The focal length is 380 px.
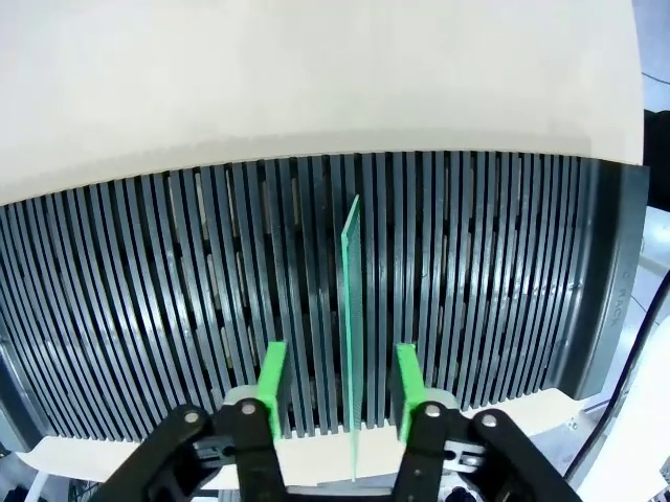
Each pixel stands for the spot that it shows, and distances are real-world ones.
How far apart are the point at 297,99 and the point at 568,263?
200 mm

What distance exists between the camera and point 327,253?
0.640 ft

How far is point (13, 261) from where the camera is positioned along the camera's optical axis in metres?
0.165

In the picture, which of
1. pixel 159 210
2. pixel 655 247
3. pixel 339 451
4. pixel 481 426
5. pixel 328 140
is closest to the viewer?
pixel 481 426

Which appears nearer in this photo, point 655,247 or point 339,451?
point 339,451

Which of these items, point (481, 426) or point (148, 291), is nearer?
point (481, 426)

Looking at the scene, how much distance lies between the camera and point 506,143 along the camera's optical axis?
20.8 cm

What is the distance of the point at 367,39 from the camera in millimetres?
179

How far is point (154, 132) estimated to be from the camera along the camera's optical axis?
7.10 inches

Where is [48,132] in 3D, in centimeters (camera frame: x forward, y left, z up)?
(16.8, 17.1, 7.7)

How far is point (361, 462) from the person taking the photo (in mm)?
272

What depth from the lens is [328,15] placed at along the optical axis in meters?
0.172

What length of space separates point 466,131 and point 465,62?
0.042m

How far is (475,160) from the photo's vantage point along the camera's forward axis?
189 mm

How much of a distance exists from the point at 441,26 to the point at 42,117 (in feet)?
0.796

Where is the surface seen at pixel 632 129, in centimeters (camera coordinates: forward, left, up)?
(21.5, -23.5, 10.4)

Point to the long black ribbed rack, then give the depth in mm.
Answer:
(157,314), 191 mm

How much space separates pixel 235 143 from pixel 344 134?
2.34 inches
